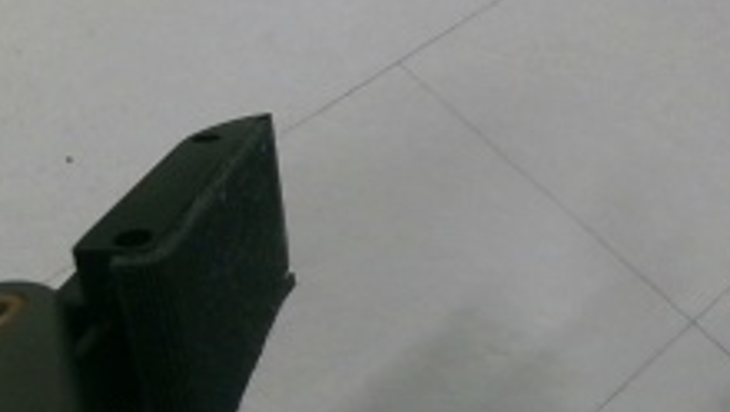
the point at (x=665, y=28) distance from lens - 174 millimeters
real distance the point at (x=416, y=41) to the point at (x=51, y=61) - 92 millimeters
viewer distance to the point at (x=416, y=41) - 183 millimeters
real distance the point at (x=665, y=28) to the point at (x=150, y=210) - 140 millimeters
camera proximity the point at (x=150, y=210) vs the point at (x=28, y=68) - The point at (x=150, y=210)
